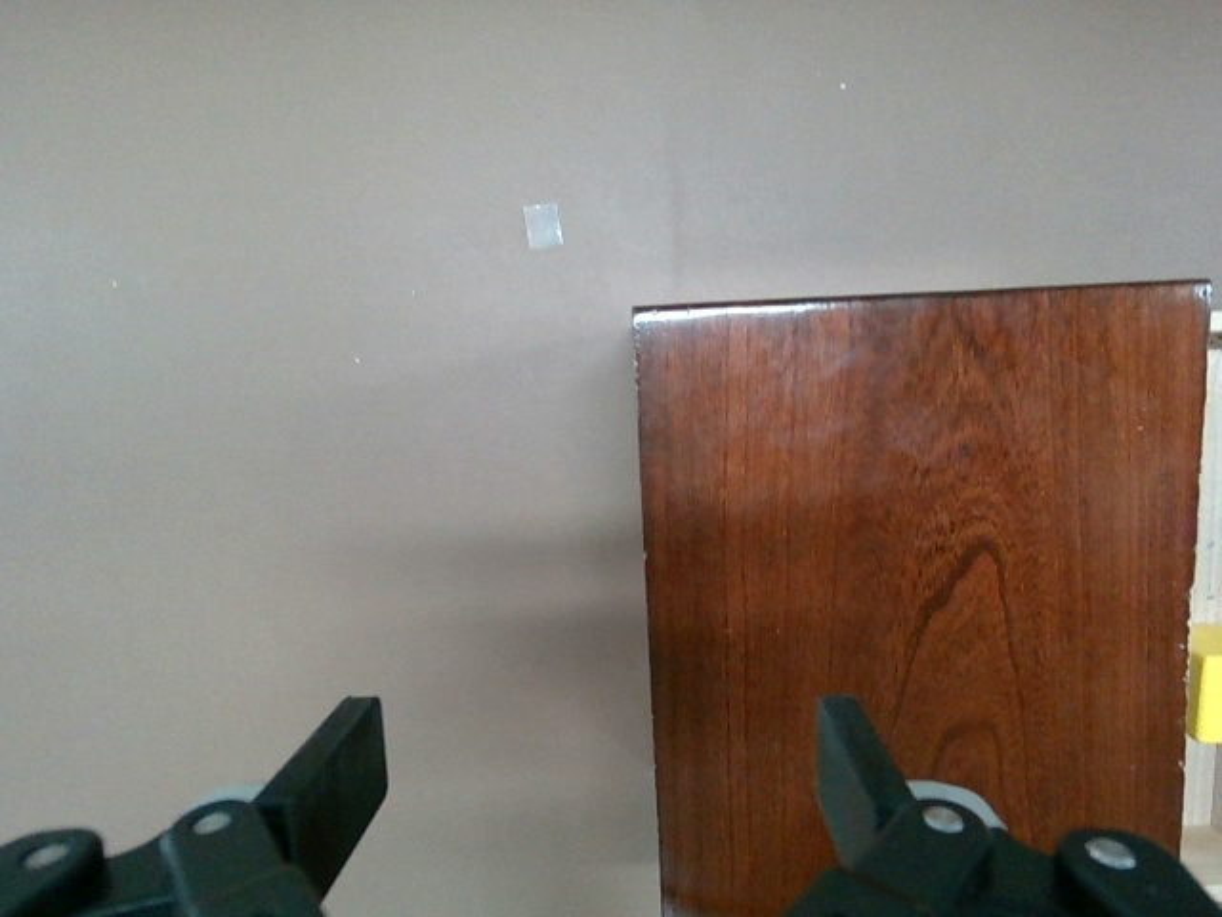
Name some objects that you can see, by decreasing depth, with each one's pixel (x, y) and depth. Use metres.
clear tape piece: [545, 232], 0.527 m
brown wooden board: [969, 518], 0.336 m

